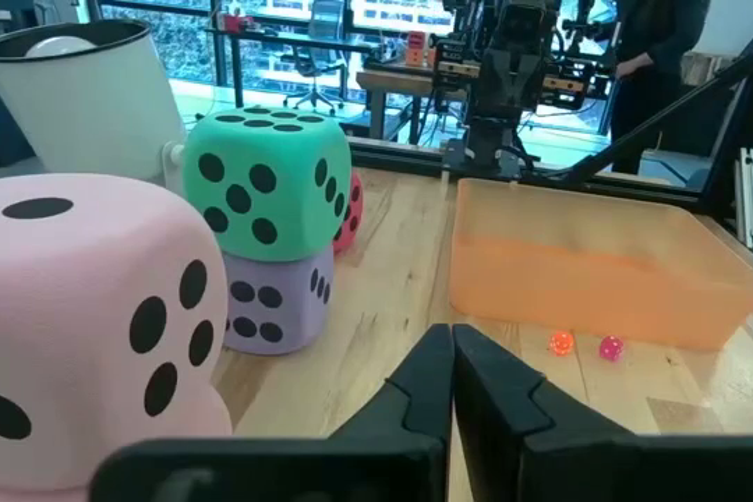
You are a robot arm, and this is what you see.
The direction the small dice at (611, 343) must move sideways to be horizontally centred in the image is left.
To line up with the teal cube at (267, 161), the gripper should sidestep left.
The vertical direction in the picture that takes the small dice at (611, 343) to the teal cube at (267, 161) is up.
